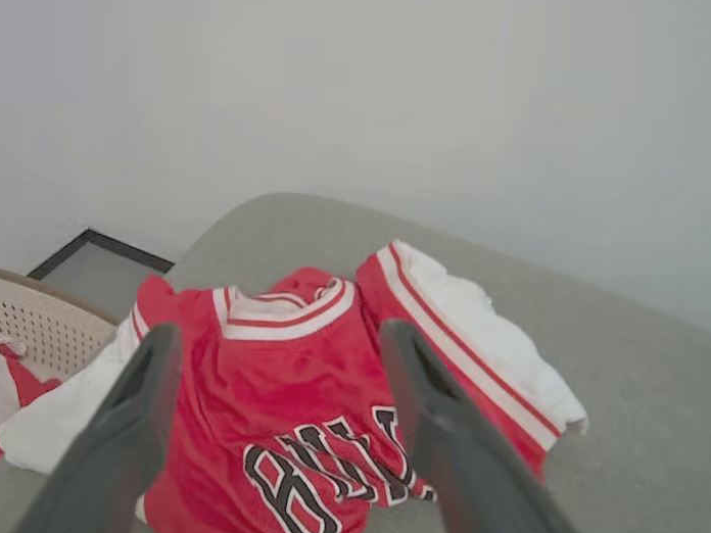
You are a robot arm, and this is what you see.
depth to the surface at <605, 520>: 305 millimeters.
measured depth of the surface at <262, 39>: 590 millimeters.
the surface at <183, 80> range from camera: 651 millimeters.
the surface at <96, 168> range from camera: 804 millimeters.
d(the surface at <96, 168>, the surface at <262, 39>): 407 millimeters.
